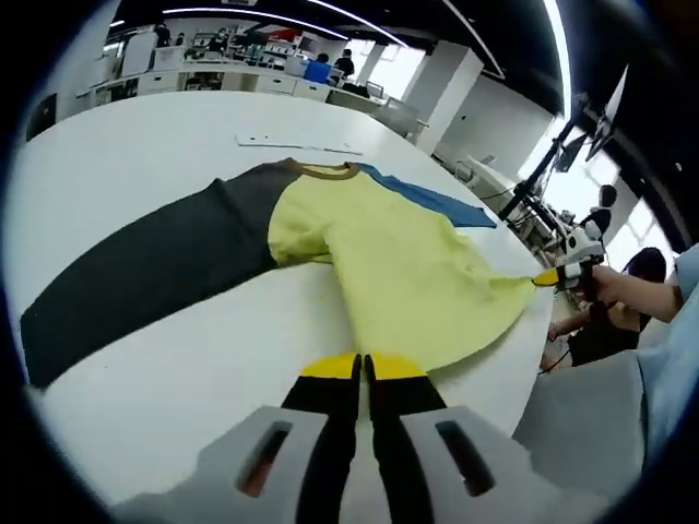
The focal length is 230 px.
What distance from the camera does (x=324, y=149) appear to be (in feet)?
1.470

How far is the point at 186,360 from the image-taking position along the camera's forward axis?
111 mm

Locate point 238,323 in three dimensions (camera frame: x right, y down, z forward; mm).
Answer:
(-92, 51, 150)

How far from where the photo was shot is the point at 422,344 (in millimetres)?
172

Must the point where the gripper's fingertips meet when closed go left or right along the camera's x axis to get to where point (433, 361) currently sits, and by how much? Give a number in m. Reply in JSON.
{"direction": "right", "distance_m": 0.060}

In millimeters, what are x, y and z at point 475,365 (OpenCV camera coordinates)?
(126, 120, 210)

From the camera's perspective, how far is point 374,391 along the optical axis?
0.078 meters

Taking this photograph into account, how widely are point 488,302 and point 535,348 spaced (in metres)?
0.152

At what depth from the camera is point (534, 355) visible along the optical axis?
0.261 m

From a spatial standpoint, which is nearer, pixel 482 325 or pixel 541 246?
pixel 482 325

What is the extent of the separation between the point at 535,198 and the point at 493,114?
4626mm

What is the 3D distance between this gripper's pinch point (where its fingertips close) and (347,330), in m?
0.061

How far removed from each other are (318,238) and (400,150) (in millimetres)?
618

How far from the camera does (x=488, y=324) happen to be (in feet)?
0.754

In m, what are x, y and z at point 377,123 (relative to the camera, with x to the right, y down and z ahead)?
(0.075, -0.610, 0.943)

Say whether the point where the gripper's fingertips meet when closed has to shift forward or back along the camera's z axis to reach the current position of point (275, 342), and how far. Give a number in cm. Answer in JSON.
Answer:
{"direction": "forward", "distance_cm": 2.9}

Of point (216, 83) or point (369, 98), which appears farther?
point (216, 83)

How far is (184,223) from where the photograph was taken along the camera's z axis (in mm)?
181

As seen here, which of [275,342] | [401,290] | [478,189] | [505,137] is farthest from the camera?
[505,137]

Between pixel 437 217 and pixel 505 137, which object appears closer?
pixel 437 217

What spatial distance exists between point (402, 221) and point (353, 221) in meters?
0.093

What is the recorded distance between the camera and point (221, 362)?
0.406 feet

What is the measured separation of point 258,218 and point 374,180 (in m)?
0.242

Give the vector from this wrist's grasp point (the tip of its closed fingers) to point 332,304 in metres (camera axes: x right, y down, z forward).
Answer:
(-0.022, -0.008, 0.073)

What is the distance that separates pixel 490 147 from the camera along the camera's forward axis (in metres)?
3.903

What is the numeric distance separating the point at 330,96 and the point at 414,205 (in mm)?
2504

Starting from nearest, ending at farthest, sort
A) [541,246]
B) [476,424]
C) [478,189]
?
1. [476,424]
2. [541,246]
3. [478,189]
